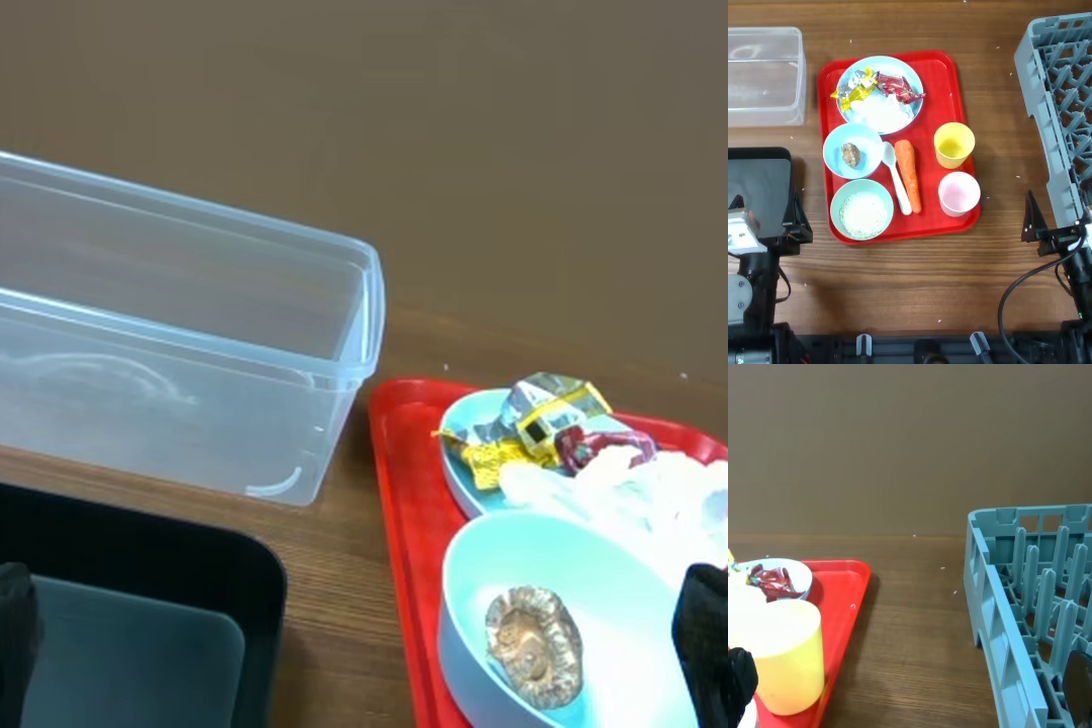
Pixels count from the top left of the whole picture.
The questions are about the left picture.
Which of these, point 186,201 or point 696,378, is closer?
point 186,201

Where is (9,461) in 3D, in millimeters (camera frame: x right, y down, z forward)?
(-180, 50, 331)

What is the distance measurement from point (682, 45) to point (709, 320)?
0.26m

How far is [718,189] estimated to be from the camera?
1.880 feet

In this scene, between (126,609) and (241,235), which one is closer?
(126,609)

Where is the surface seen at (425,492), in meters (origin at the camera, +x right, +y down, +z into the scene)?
(0.037, 0.077, 0.394)

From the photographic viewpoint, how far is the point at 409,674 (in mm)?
274

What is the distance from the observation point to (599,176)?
57.0cm

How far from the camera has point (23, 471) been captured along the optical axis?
32.8 centimetres

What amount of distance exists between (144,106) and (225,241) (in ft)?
0.63

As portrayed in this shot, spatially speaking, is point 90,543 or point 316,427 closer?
point 90,543

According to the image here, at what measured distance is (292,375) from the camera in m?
0.30

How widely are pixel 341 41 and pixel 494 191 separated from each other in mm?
179

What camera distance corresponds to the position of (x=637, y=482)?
357 millimetres

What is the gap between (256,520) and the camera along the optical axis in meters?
0.34

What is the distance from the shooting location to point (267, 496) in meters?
0.35

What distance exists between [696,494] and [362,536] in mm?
182

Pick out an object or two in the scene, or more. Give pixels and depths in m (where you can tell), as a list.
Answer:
- clear tub [61, 321]
- lump bowl [565, 605]: 0.290 m
- wrappers [549, 413]: 0.415 m
- black tray [130, 652]: 0.258 m
